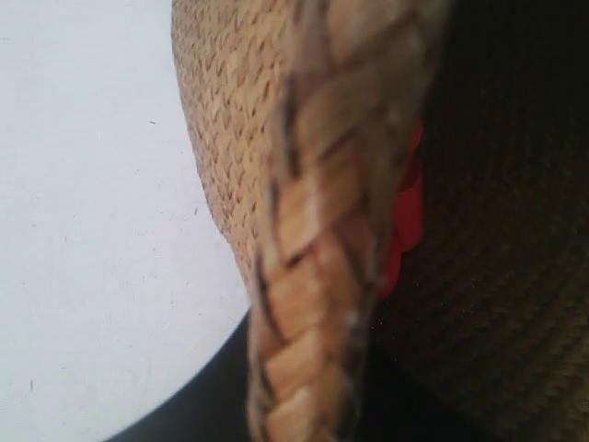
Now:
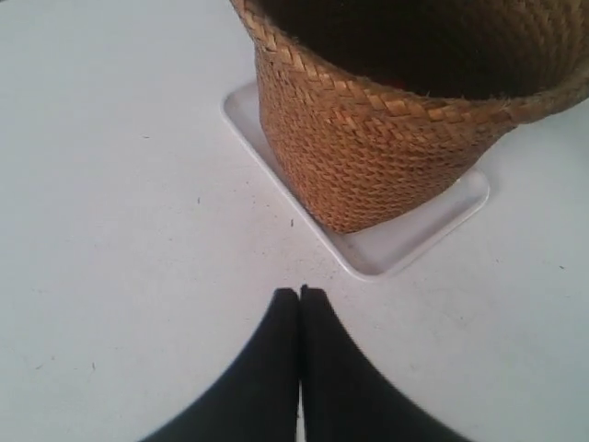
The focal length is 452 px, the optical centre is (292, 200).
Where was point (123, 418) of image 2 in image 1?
out of view
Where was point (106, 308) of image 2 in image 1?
[54, 315]
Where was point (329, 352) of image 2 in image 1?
on the gripper
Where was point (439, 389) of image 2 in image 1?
out of view
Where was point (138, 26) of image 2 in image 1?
out of view
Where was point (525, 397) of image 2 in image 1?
out of view
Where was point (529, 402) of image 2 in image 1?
out of view
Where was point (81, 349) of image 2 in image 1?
[15, 361]
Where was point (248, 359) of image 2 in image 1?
on the gripper
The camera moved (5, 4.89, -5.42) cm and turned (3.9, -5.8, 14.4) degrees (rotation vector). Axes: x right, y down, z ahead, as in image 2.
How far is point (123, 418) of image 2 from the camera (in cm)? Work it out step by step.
Match in image 1: out of view, so can't triangulate
Depth by eye ~ 34.6 cm
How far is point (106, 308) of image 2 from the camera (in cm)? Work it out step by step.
Match in image 1: (54, 315)
Lens distortion: small
Without the rotation = (54, 315) rotated by (-3.9, 5.8, -14.4) degrees = (143, 392)
Shift in y = 392 - 308 = 84 px
Pixels from centre = 392 - 200 = 192 px
Depth = (focal length * move down - pixels from centre * move ahead) / shift = (452 * 4.89 - 192 * (-5.42)) / 84 = (2210.28 - (-1040.64)) / 84 = 3250.92 / 84 = 38.7 cm
